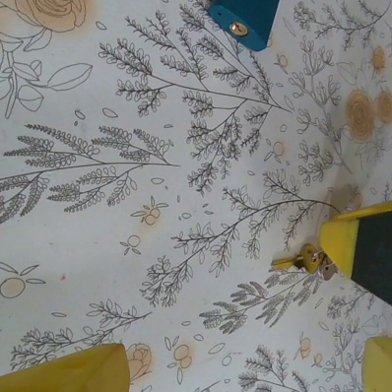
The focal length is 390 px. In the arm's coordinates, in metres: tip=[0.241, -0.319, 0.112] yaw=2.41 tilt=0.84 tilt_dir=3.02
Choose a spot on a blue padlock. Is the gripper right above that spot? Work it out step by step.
Blue padlock: pixel (244, 10)
Spot straight below the gripper: (94, 299)
Gap right in the image ≈ 0.074 m
Gap up in the image ≈ 0.142 m
Image right, in the arm's axes = (cos(yaw), sin(yaw)) = (cos(2.41), sin(2.41)) = (-0.744, 0.668)
Image up, in the arm's axes = (-sin(yaw), cos(yaw)) = (-0.668, -0.744)
Move = gap right × image right + gap up × image up = 0.074 × (-0.744, 0.668) + 0.142 × (-0.668, -0.744) = (-0.150, -0.056) m
Target = tip + move = (0.241, -0.319) + (-0.150, -0.056) = (0.091, -0.375) m
Distance to move = √((-0.150)² + (-0.056)²) = 0.160 m
Lined up (within 0.02 m)? 0.160 ≥ 0.02, so no
